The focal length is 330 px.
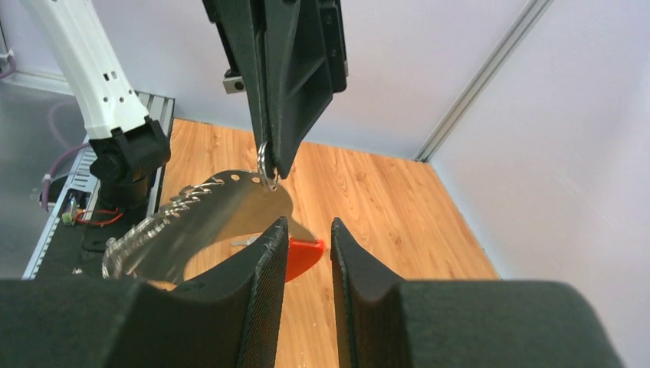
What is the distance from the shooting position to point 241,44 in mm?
152

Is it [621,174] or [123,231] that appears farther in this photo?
[621,174]

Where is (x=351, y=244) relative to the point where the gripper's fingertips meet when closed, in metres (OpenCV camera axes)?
(0.016, 0.001, -0.040)

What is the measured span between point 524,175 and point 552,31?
0.321m

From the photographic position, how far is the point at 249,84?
0.150m

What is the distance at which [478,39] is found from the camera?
2.613ft

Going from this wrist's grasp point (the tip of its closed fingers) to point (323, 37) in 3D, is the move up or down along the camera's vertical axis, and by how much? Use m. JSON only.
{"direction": "up", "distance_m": 0.099}

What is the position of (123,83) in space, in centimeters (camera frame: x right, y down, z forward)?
(-24.8, -12.3, 41.0)

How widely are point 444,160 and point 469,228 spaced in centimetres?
22.4

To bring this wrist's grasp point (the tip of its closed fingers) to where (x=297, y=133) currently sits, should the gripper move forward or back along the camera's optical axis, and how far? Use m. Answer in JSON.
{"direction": "forward", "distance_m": 0.021}

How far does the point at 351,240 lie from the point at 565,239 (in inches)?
28.32

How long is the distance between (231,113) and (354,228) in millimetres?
411

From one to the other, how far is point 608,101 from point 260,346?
0.788 metres

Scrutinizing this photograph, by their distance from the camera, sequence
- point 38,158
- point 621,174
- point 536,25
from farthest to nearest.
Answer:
point 536,25, point 621,174, point 38,158

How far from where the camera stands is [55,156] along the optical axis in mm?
528

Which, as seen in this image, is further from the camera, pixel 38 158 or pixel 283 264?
pixel 38 158

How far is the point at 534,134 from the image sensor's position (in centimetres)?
73.1

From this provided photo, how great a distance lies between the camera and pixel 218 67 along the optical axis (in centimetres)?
71.9

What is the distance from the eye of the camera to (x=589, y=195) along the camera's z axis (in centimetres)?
62.1

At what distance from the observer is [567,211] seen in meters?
0.650

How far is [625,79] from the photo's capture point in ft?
1.943

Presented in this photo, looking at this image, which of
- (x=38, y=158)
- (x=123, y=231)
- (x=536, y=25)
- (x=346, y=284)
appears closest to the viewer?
(x=346, y=284)

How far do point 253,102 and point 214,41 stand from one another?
2.028ft

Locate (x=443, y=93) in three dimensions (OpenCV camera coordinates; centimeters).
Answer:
(33.0, -23.9, 89.3)

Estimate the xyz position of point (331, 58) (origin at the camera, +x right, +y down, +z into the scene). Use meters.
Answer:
(0.006, -0.072, 0.191)

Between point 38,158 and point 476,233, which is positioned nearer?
point 38,158

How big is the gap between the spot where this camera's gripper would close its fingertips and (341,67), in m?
0.101
